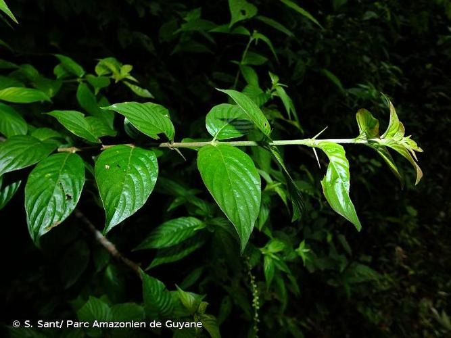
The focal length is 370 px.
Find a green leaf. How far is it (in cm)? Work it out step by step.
Position in the image: (232, 185)
Edge pixels: (215, 146), (251, 231)
Apparent size = √((251 − 215)² + (231 − 146)²) = 92 px
Real size ≈ 7.0 cm
Depth = focal length × real size / apparent size = 370 × 7.0 / 92 = 28.2 cm
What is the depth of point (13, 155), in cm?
31.3
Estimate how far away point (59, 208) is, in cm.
29.4
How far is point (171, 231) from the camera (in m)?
0.476
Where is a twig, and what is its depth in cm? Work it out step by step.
Position in the image: (239, 144)
Edge pixels: (58, 149), (377, 138)
Apparent size = √((377 − 58)² + (149 − 138)²) = 319 px
Real size ≈ 26.8 cm
Depth = focal length × real size / apparent size = 370 × 26.8 / 319 = 31.1 cm
